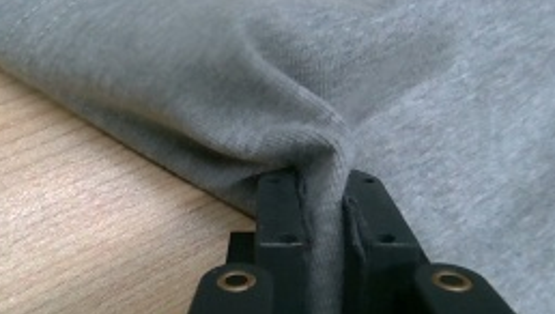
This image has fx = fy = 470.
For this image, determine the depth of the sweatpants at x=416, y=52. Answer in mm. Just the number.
113
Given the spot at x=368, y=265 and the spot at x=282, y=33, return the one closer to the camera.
spot at x=368, y=265
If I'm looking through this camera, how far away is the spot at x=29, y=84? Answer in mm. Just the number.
108
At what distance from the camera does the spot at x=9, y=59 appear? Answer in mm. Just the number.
93
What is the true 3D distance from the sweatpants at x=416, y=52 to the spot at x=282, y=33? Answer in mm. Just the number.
37
